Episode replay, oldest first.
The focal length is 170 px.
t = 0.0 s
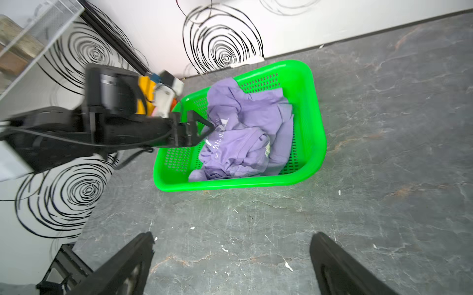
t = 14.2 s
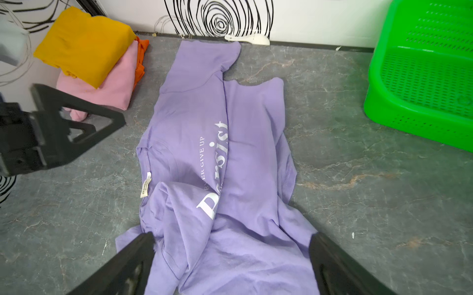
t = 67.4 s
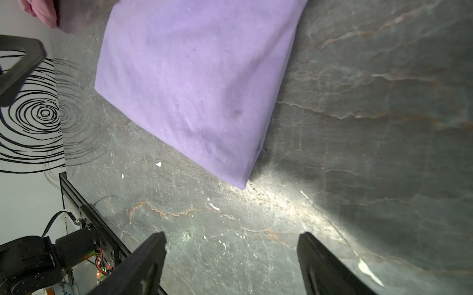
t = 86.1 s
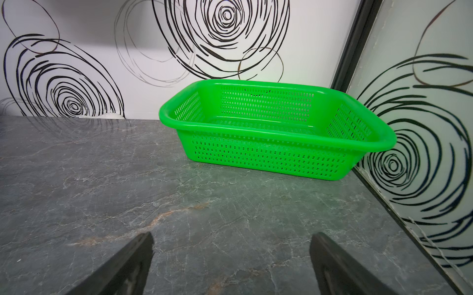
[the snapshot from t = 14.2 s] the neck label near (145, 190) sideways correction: left 18.4 cm
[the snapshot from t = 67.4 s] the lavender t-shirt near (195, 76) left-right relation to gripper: left
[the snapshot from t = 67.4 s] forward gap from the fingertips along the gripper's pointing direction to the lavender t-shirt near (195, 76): 7.0 cm
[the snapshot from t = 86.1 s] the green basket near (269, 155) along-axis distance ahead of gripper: 17.3 cm
